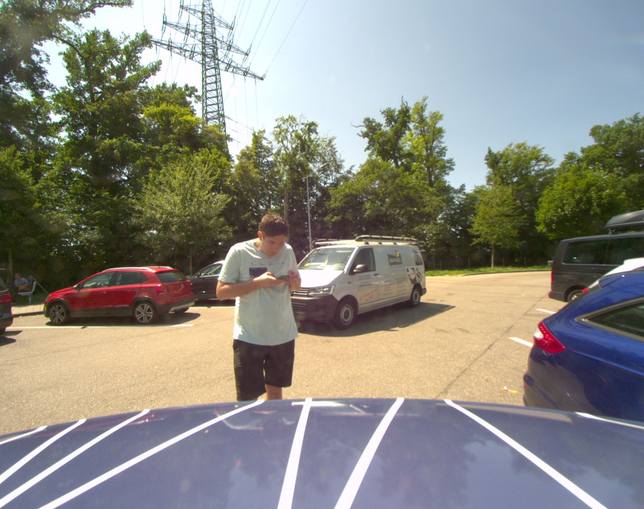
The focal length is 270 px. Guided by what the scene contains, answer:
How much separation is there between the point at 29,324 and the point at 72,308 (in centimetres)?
233

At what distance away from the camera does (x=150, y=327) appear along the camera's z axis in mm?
6495

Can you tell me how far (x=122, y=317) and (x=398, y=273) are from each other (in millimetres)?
7279

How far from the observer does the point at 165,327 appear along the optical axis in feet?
22.8

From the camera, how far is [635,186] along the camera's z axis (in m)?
48.7

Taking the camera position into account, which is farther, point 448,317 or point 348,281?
point 448,317

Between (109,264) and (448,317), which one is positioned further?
(109,264)

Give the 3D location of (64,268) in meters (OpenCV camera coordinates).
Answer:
(-18.15, 1.00, 18.18)

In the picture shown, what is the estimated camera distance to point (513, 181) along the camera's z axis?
1549 inches

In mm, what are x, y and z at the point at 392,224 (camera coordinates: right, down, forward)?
(7655, -3276, 30293)

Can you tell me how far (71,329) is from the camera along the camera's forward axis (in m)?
6.86

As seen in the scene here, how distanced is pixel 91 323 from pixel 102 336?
2.00 metres

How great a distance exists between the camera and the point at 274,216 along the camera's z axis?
27.7 meters

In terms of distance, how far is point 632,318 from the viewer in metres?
1.53

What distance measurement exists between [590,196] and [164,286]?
33.5 metres

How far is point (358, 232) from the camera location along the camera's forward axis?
2815 centimetres

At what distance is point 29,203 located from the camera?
11.4 metres

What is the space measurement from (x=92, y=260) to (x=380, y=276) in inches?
865

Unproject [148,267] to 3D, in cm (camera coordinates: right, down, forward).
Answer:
(-1349, 101, 2031)

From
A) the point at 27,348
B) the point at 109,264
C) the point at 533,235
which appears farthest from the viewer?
the point at 533,235

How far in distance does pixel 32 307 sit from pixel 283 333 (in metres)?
13.6

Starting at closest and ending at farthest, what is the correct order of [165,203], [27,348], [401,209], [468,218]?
1. [27,348]
2. [165,203]
3. [401,209]
4. [468,218]

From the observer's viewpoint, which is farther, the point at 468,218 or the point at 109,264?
the point at 468,218
